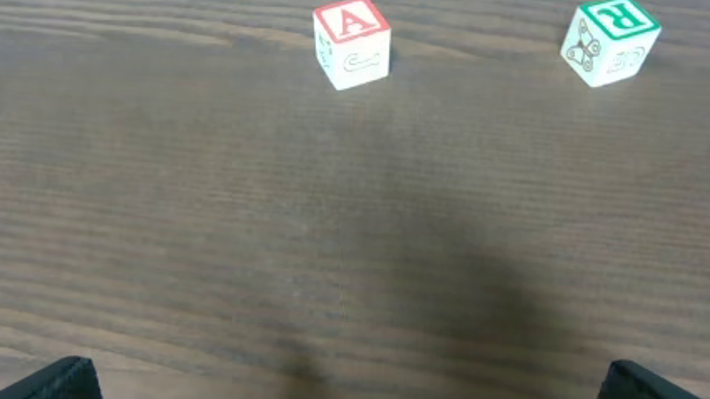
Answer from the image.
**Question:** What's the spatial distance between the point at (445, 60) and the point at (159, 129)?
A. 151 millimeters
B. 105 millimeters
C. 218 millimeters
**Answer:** A. 151 millimeters

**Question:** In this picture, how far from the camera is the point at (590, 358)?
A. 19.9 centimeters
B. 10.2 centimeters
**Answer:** A. 19.9 centimeters

